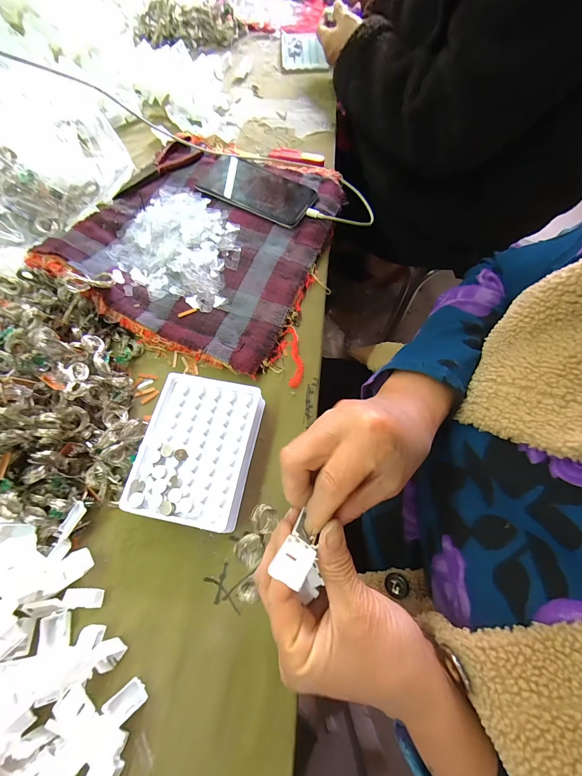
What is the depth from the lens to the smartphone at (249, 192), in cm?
44.7
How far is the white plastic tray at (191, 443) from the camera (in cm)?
30.2
